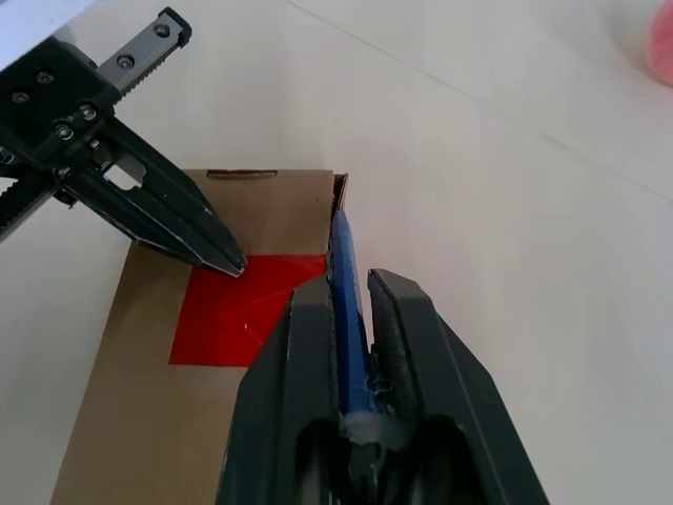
Operator: Could you check which is nearer to the camera, the spot at (265, 355) or the spot at (52, 165)? Reply in plain English.
Robot: Of the spot at (265, 355) and the spot at (52, 165), the one in front from the camera's view is the spot at (265, 355).
Operator: Could you check which is nearer to the camera, the spot at (126, 331) or the spot at (403, 381)? Reply in plain English.
Robot: Of the spot at (126, 331) and the spot at (403, 381), the one in front from the camera's view is the spot at (403, 381).
Operator: Can you tell how far the spot at (98, 403) is from the camera (m)? Reply in plain English.
Robot: The estimated depth of the spot at (98, 403) from the camera is 0.149 meters.
Operator: Find the depth of the spot at (120, 55). Measure in m. Reply in plain English.
Robot: The distance from the camera to the spot at (120, 55) is 0.148 meters.
Operator: What distance is there between the spot at (403, 381) and the spot at (126, 331) (m)? Reply in plain English.
Robot: The distance from the spot at (403, 381) to the spot at (126, 331) is 0.133 meters.
Operator: What is the depth value of the spot at (96, 210) (m)? Reply in plain English.
Robot: The camera sees the spot at (96, 210) at a depth of 0.148 meters.
